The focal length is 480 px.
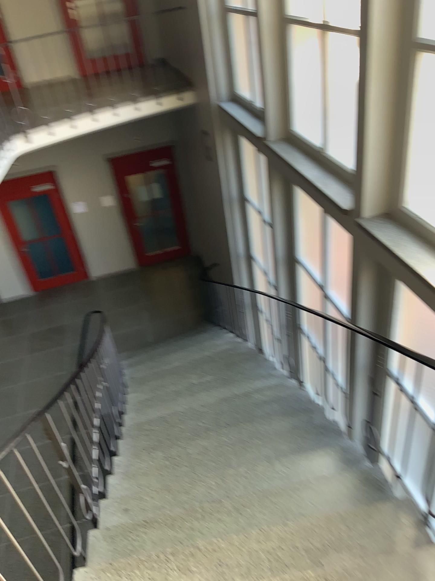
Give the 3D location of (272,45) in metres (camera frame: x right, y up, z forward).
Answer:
(0.41, 1.88, 3.74)

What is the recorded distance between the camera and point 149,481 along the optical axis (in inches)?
121

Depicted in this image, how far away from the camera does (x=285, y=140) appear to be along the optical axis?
13.2 ft

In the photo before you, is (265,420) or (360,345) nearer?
(360,345)

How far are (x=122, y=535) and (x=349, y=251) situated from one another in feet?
7.99

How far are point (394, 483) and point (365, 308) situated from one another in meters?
1.09

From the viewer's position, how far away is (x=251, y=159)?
490 cm

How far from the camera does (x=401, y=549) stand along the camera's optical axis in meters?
2.03

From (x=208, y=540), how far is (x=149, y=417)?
6.87 feet

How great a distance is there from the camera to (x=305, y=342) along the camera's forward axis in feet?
13.7

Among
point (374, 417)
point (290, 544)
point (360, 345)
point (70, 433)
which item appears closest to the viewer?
point (290, 544)

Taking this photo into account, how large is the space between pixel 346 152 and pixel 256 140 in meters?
1.10

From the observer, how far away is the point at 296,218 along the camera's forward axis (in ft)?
14.8

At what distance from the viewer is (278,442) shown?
10.8ft

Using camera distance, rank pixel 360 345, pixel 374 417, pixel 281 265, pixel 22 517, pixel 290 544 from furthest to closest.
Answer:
pixel 281 265
pixel 360 345
pixel 374 417
pixel 290 544
pixel 22 517

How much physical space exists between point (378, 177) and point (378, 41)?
673mm

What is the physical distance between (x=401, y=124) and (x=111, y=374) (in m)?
2.86

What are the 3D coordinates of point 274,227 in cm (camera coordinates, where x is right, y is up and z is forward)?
(56, 63, 489)

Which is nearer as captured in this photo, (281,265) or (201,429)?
(201,429)

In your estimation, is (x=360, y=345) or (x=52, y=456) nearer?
(x=52, y=456)

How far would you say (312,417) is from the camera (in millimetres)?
3656

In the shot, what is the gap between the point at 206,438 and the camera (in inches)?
143

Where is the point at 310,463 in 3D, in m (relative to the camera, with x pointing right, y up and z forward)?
(0.55, -1.05, 2.90)
